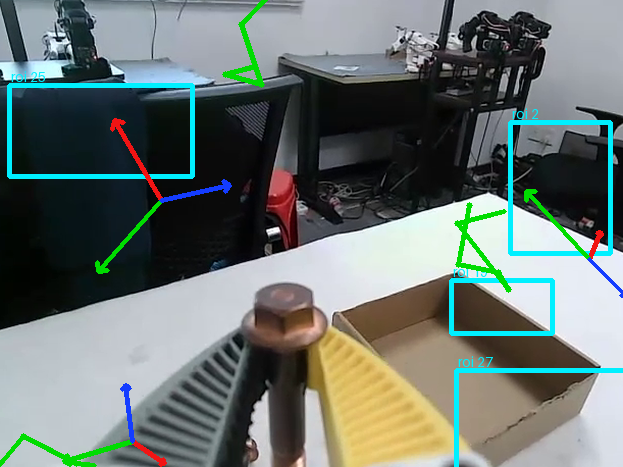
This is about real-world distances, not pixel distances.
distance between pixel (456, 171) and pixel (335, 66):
0.92 m
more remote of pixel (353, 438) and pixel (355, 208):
pixel (355, 208)
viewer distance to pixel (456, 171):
2.69 m
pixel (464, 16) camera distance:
3.01 m
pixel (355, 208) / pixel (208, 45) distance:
1.15 m
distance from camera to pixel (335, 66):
2.41 m
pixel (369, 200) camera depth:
2.70 m
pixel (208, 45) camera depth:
2.34 m
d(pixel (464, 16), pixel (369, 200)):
1.41 m
